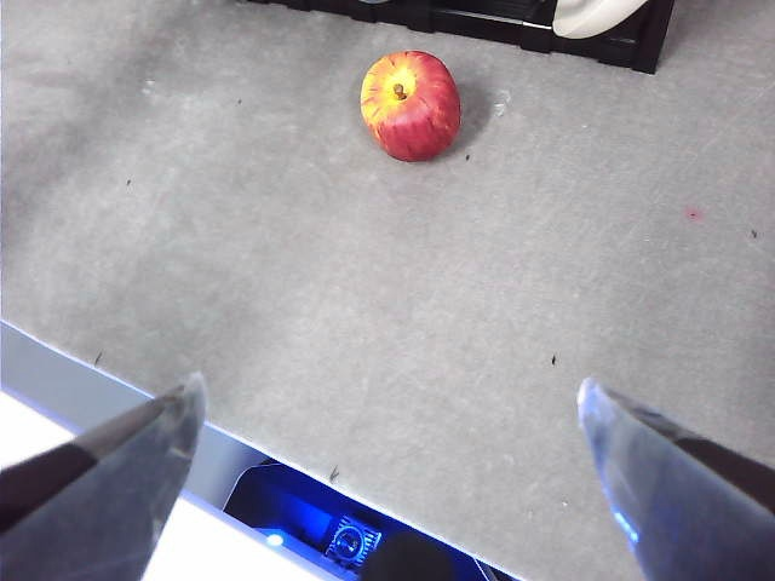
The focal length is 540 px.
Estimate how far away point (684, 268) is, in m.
0.354
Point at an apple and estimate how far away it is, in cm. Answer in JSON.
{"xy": [409, 99], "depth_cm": 37.1}
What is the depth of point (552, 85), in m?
0.417
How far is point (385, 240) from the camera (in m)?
0.409
